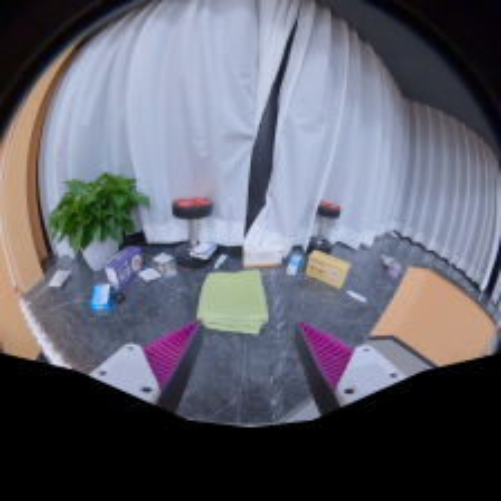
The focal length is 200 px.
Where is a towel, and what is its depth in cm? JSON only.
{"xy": [233, 303], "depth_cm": 55.8}
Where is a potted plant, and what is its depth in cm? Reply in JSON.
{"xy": [97, 213], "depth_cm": 48.8}
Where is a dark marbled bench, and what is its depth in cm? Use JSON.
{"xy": [247, 381], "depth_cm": 37.9}
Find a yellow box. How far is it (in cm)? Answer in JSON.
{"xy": [329, 269], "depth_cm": 74.3}
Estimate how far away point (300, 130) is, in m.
0.637
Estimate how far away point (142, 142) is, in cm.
54.9
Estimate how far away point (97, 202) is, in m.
0.493
